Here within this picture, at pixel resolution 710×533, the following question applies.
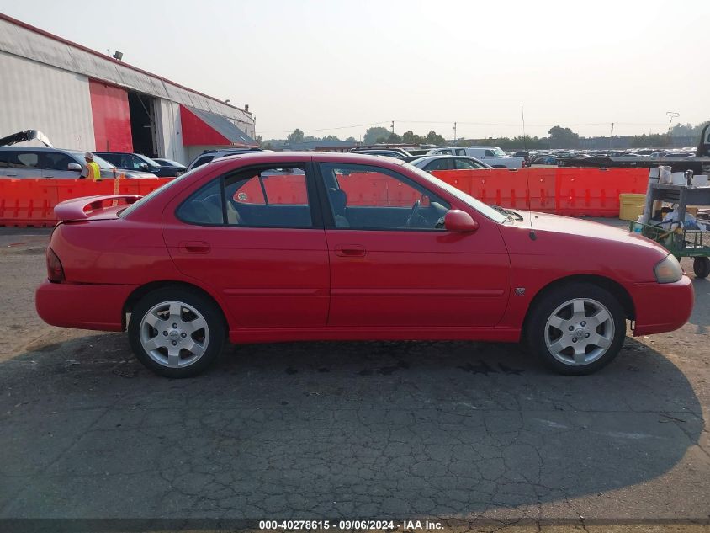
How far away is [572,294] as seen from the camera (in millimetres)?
4292

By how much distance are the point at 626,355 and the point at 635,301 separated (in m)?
0.72

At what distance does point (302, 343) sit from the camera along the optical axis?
522 cm

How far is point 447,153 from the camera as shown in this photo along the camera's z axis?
2587cm

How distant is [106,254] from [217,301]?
34.2 inches

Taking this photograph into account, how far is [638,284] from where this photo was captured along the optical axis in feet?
14.2

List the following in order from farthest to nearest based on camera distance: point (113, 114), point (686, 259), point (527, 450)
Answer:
point (113, 114), point (686, 259), point (527, 450)

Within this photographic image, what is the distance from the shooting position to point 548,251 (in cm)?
424

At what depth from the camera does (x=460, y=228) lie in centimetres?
418

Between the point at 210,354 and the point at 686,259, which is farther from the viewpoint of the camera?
the point at 686,259

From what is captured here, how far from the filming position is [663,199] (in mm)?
7872

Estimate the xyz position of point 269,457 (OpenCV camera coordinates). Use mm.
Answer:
(-485, 1084, 3313)

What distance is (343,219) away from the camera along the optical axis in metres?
4.34

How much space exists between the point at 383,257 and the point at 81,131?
26.1m

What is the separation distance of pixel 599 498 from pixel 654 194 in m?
6.29

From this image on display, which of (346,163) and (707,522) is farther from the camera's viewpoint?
(346,163)

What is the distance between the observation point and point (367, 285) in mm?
4246

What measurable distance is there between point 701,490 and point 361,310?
7.62 ft

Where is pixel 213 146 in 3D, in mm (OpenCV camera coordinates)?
(-10140, -8606, 41757)

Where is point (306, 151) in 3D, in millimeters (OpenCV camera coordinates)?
(-398, -940, 4797)

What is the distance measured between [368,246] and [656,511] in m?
2.36

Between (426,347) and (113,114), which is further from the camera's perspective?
(113,114)

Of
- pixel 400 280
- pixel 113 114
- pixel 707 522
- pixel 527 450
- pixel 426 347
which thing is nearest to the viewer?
pixel 707 522
